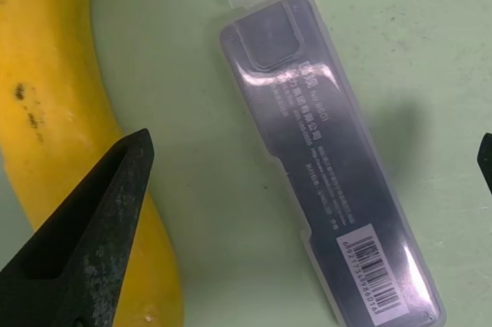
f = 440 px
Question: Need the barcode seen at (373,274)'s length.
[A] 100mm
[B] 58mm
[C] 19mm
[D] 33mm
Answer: D

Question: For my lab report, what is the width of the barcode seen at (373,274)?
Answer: 12mm

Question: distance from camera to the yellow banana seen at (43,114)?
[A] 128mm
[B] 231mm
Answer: A

